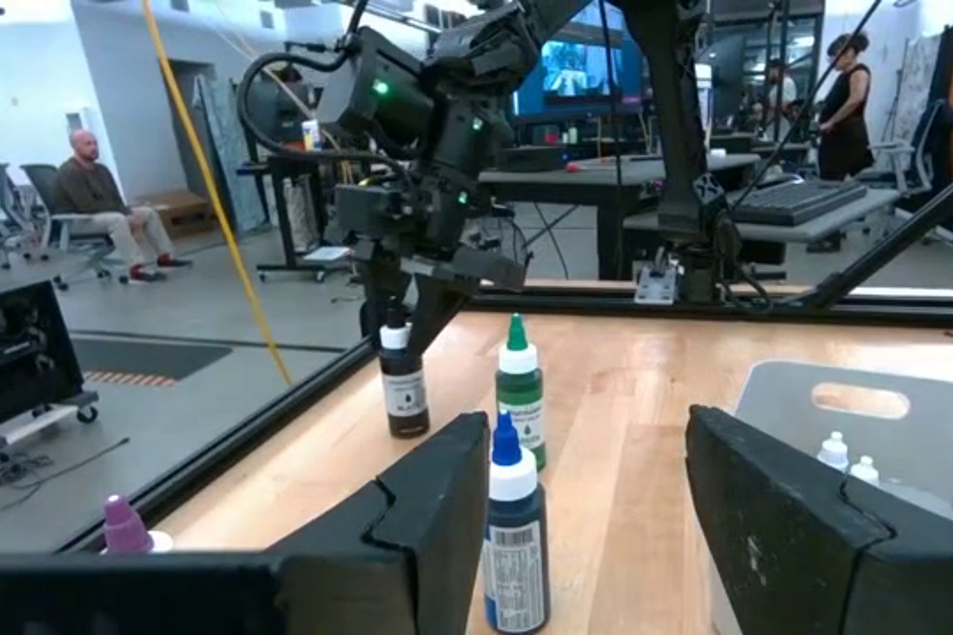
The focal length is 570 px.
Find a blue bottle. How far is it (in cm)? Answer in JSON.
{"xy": [516, 545], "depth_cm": 27.7}
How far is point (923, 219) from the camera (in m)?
0.67
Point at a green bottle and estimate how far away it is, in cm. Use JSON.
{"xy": [519, 371], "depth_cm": 40.7}
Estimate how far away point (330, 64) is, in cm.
41.3
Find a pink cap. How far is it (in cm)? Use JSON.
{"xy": [124, 528], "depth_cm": 22.3}
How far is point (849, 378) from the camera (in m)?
0.40
